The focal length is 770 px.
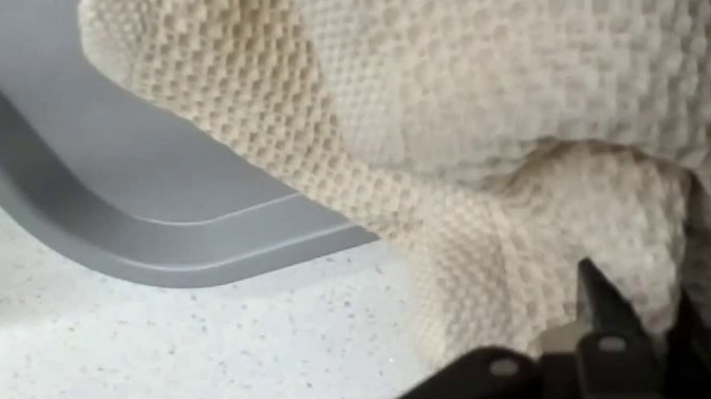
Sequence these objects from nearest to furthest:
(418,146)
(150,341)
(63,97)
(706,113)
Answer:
(706,113) < (418,146) < (63,97) < (150,341)

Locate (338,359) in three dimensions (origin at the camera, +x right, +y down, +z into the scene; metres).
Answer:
(-0.007, 0.073, 0.355)

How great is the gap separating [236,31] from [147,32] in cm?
1.9

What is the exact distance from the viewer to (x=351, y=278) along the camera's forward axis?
32.3 centimetres

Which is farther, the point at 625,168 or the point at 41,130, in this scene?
the point at 41,130

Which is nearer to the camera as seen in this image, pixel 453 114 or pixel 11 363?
pixel 453 114

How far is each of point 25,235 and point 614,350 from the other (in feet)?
0.879

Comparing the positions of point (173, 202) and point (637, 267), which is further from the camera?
point (173, 202)

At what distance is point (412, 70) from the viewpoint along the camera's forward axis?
150 millimetres

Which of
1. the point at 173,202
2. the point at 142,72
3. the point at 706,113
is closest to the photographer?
the point at 706,113

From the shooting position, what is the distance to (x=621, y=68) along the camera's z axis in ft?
0.427

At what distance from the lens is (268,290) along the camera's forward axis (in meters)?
0.332

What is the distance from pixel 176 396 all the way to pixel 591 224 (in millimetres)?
284

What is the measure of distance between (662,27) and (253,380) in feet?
0.930

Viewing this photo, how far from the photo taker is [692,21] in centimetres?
12.9

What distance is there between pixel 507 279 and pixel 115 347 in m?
0.246

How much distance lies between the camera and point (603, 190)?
142mm

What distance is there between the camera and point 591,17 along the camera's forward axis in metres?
0.132

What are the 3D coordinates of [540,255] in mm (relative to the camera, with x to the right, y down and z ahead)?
(39, 12, 158)

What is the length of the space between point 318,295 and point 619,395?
233 mm

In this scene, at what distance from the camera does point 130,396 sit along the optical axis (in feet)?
1.259

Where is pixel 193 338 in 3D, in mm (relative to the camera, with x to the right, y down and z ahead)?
(-70, 61, 354)

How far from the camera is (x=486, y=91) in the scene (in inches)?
5.58
